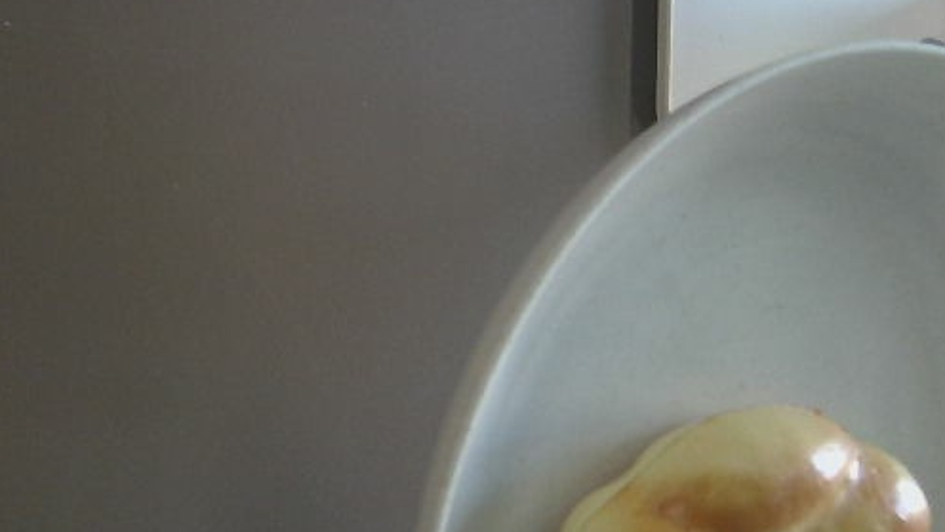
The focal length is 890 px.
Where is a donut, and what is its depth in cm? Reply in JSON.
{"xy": [747, 504], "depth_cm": 17.1}
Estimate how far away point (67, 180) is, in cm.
30.1
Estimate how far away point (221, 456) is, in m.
0.319
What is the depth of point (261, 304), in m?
0.328
